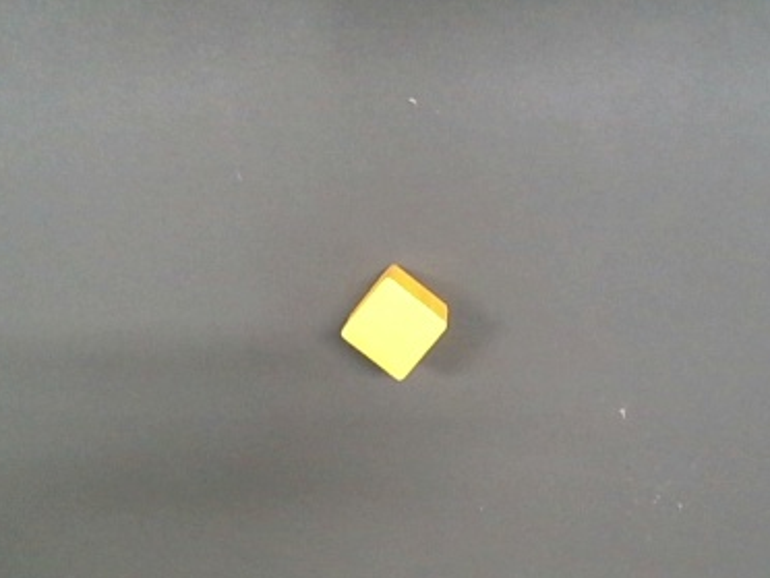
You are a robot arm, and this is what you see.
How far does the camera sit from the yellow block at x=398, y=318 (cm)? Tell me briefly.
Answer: The estimated depth of the yellow block at x=398, y=318 from the camera is 50.2 centimetres.
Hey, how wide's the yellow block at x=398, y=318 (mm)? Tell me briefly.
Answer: Width-wise, the yellow block at x=398, y=318 comes in at 52 millimetres.
